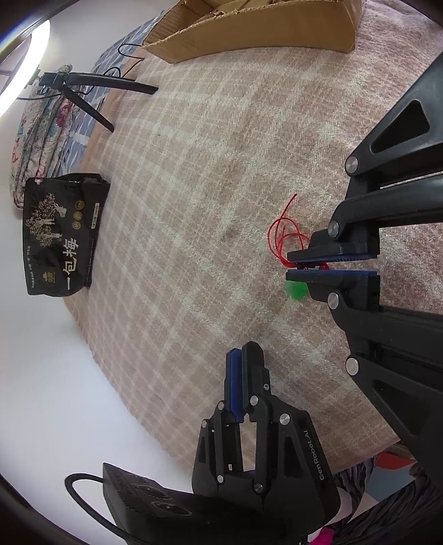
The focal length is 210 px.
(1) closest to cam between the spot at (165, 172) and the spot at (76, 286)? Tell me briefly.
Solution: The spot at (165, 172) sits closer.
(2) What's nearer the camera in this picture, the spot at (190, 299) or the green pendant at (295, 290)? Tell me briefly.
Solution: The green pendant at (295, 290) is nearer.
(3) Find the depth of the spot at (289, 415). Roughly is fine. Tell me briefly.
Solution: The spot at (289, 415) sits about 9 cm away.
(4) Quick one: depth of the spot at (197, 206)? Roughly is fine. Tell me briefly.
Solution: I'd estimate 18 cm.
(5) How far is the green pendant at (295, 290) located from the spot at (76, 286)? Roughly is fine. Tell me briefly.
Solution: Close to 41 cm.
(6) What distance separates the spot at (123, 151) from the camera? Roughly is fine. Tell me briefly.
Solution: Depth: 25 cm.
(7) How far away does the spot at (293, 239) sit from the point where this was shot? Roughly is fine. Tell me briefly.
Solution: Depth: 14 cm.
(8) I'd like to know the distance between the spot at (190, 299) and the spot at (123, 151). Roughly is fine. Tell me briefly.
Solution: Straight line: 25 cm.
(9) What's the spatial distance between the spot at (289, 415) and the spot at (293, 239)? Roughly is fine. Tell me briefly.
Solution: About 11 cm.
